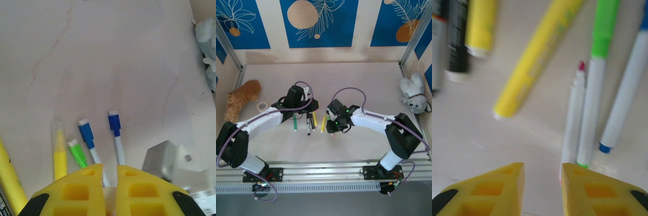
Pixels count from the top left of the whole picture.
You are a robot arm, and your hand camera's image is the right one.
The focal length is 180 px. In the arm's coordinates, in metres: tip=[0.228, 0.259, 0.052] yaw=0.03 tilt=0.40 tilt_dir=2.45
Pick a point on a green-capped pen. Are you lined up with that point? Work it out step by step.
Green-capped pen: pixel (593, 112)
Going straight down, the gripper lands at: (558, 144)
Error right in the picture ≈ 0.023 m
Error up in the picture ≈ 0.025 m
Picture right, in the arm's axes = (cos(yaw), sin(yaw)) = (cos(0.03), sin(0.03)) = (1.000, 0.030)
Picture up, in the arm's axes = (-sin(yaw), cos(yaw)) = (-0.030, 1.000)
Move = error right × picture right + error up × picture up = 0.023 × (1.000, 0.030) + 0.025 × (-0.030, 1.000) = (0.022, 0.026) m
Goal = tip + move = (0.228, 0.259) + (0.022, 0.026) = (0.250, 0.285) m
Length of the move = √(0.022² + 0.026²) = 0.034 m
Lined up (within 0.02 m)? 0.034 ≥ 0.02, so no
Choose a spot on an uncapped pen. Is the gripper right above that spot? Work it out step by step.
Uncapped pen: pixel (574, 121)
Going straight down, the gripper lands at: (558, 144)
Error right in the picture ≈ 0.011 m
Error up in the picture ≈ 0.018 m
Picture right, in the arm's axes = (cos(yaw), sin(yaw)) = (cos(0.03), sin(0.03)) = (1.000, 0.030)
Picture up, in the arm's axes = (-sin(yaw), cos(yaw)) = (-0.030, 1.000)
Move = error right × picture right + error up × picture up = 0.011 × (1.000, 0.030) + 0.018 × (-0.030, 1.000) = (0.010, 0.018) m
Goal = tip + move = (0.228, 0.259) + (0.010, 0.018) = (0.238, 0.277) m
Length of the move = √(0.010² + 0.018²) = 0.021 m
Lined up (within 0.02 m)? 0.021 ≥ 0.02, so no
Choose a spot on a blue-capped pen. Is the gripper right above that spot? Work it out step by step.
Blue-capped pen: pixel (627, 90)
Going straight down, the gripper lands at: (558, 144)
Error right in the picture ≈ 0.041 m
Error up in the picture ≈ 0.042 m
Picture right, in the arm's axes = (cos(yaw), sin(yaw)) = (cos(0.03), sin(0.03)) = (1.000, 0.030)
Picture up, in the arm's axes = (-sin(yaw), cos(yaw)) = (-0.030, 1.000)
Move = error right × picture right + error up × picture up = 0.041 × (1.000, 0.030) + 0.042 × (-0.030, 1.000) = (0.040, 0.043) m
Goal = tip + move = (0.228, 0.259) + (0.040, 0.043) = (0.268, 0.302) m
Length of the move = √(0.040² + 0.043²) = 0.059 m
Lined up (within 0.02 m)? 0.059 ≥ 0.02, so no
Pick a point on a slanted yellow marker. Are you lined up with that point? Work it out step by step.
Slanted yellow marker: pixel (534, 61)
Going straight down, the gripper lands at: (558, 144)
Error right in the picture ≈ -0.014 m
Error up in the picture ≈ 0.058 m
Picture right, in the arm's axes = (cos(yaw), sin(yaw)) = (cos(0.03), sin(0.03)) = (1.000, 0.030)
Picture up, in the arm's axes = (-sin(yaw), cos(yaw)) = (-0.030, 1.000)
Move = error right × picture right + error up × picture up = -0.014 × (1.000, 0.030) + 0.058 × (-0.030, 1.000) = (-0.016, 0.058) m
Goal = tip + move = (0.228, 0.259) + (-0.016, 0.058) = (0.212, 0.317) m
Length of the move = √((-0.016)² + 0.058²) = 0.060 m
Lined up (within 0.02 m)? 0.060 ≥ 0.02, so no
